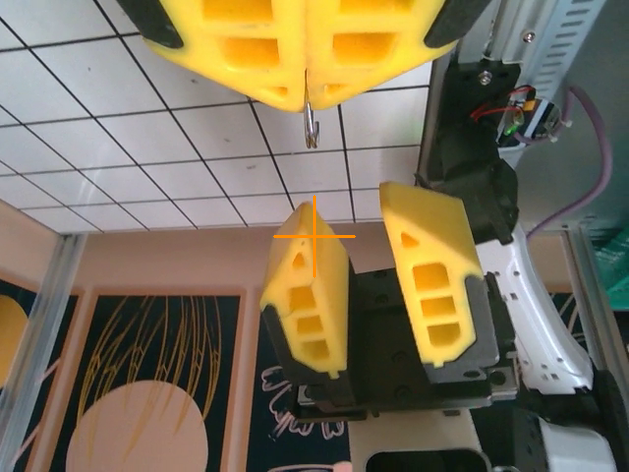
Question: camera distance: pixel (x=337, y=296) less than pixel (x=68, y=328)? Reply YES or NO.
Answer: YES

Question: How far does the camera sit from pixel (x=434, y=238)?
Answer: approx. 4.6 inches

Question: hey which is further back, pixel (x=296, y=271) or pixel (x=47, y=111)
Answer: pixel (x=47, y=111)

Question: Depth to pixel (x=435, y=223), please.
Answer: approx. 4.8 inches

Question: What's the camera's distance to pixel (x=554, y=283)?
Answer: approx. 26.5 inches

